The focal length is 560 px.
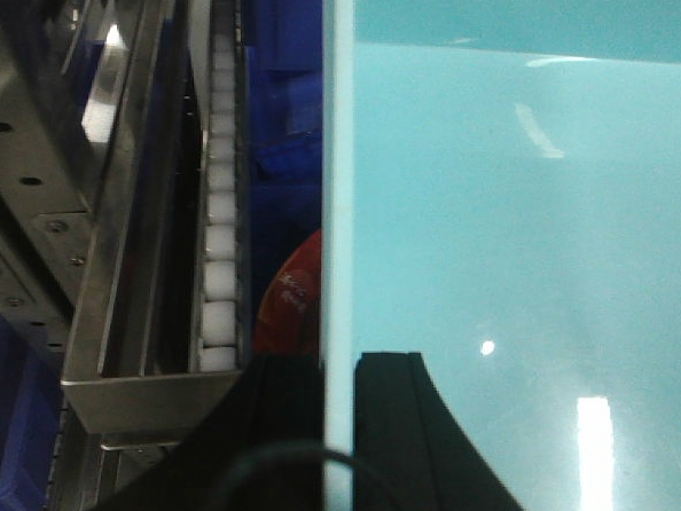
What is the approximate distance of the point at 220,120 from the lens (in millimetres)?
552

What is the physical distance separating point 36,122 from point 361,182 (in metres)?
0.195

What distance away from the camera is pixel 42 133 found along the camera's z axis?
30.7cm

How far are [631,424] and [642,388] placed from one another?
0.013 m

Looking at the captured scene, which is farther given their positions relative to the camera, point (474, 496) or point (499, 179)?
point (499, 179)

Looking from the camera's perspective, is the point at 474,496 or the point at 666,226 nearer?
the point at 474,496

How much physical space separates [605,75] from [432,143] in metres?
0.078

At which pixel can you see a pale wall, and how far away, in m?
(514,262), 0.206 m

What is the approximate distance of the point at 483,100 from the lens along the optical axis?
0.719 feet

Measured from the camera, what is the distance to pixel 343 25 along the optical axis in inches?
4.61

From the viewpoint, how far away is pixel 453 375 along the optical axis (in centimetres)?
19.1

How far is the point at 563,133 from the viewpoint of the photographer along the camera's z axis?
21.9 cm

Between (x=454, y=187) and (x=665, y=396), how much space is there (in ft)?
0.334

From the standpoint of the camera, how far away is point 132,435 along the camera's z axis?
0.376 m

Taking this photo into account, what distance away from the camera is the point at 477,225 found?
20.9cm

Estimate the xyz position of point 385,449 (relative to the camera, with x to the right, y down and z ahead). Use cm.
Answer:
(0.6, 2.7, 8.2)

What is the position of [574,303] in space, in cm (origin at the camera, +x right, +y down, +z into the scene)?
(8.3, 1.7, 20.4)

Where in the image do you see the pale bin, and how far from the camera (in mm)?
(523, 227), 210 mm

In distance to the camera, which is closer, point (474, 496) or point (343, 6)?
point (474, 496)
